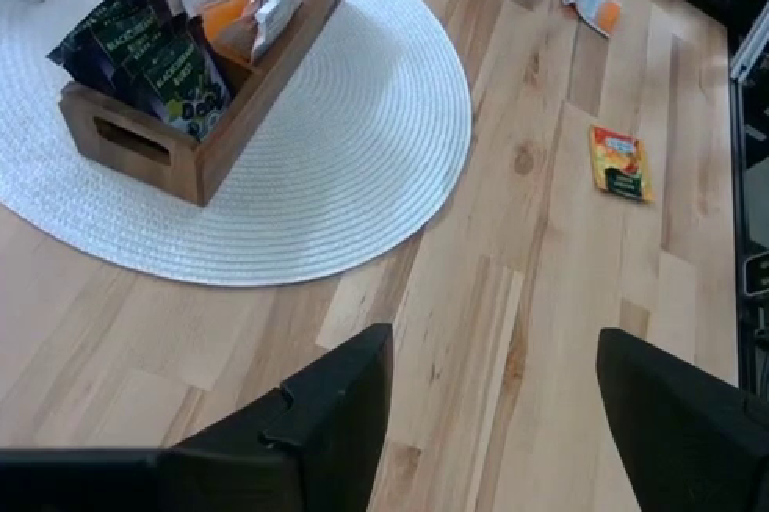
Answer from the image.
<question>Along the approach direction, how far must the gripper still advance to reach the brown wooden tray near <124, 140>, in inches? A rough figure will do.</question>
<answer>8in forward.</answer>
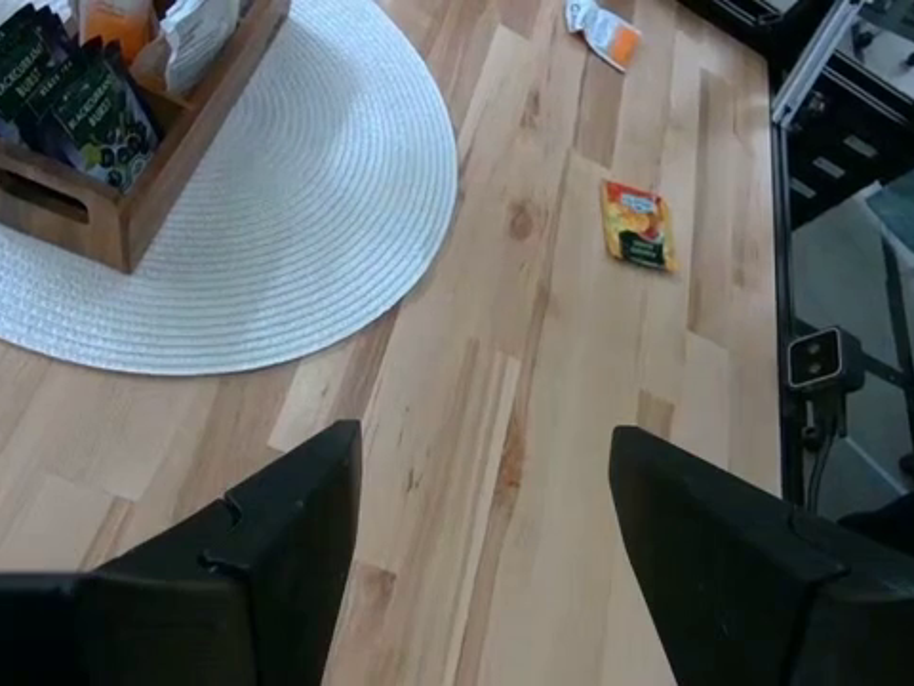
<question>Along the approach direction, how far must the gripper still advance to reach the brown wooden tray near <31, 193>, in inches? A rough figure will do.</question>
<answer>8in forward.</answer>
